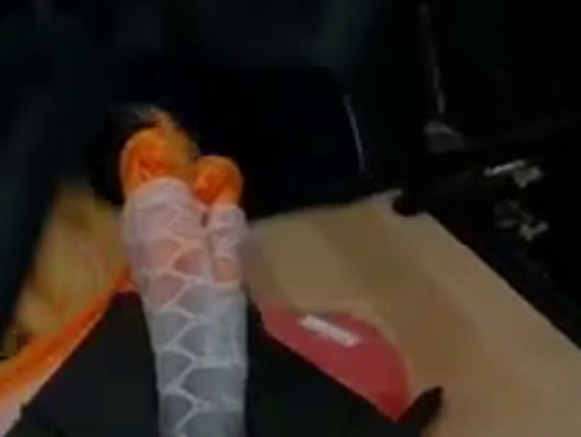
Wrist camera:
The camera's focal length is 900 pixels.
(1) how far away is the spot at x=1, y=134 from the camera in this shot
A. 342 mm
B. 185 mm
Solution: B
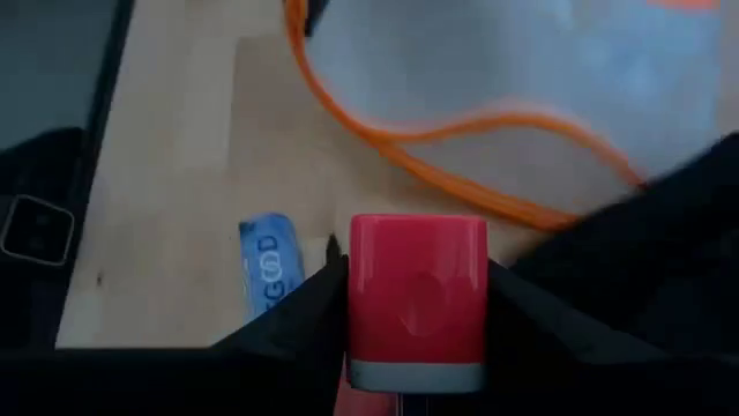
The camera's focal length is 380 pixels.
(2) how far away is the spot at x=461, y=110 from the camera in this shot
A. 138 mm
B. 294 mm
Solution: B
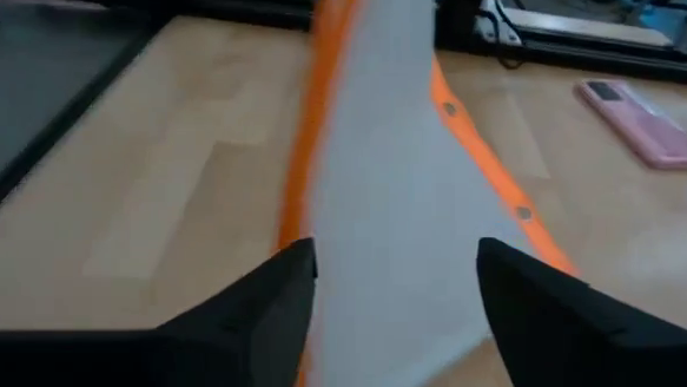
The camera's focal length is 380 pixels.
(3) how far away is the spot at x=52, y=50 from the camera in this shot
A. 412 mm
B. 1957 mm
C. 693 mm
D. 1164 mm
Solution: A
